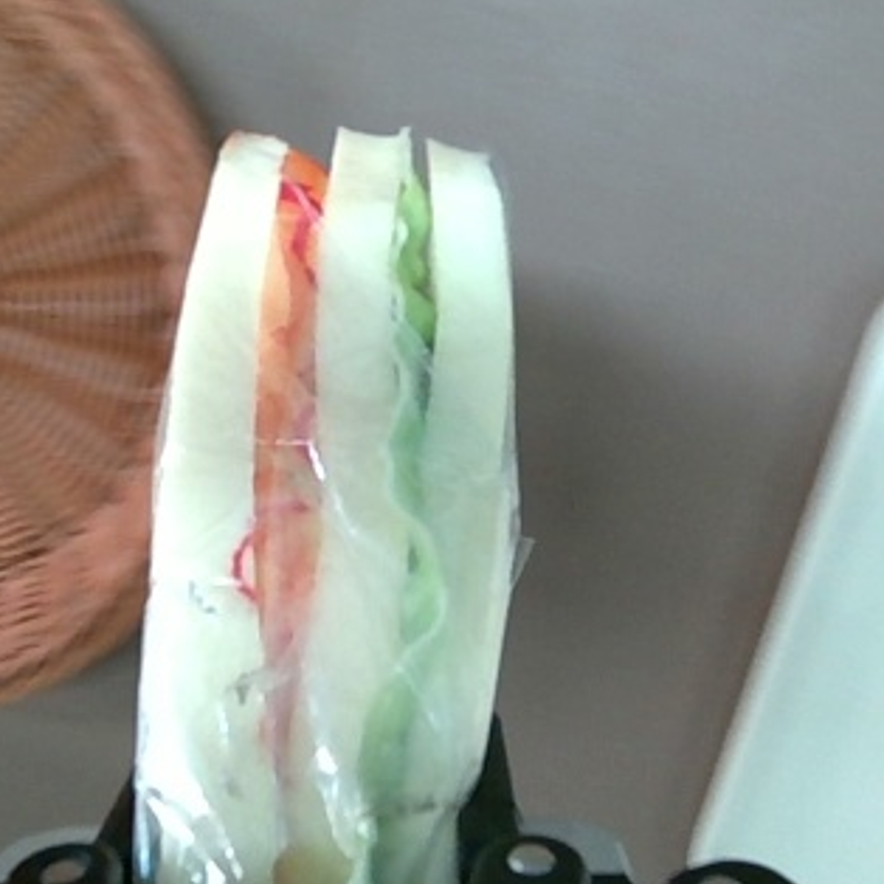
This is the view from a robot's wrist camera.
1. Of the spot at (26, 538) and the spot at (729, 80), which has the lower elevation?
spot at (729, 80)
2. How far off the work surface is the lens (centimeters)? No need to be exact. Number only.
38
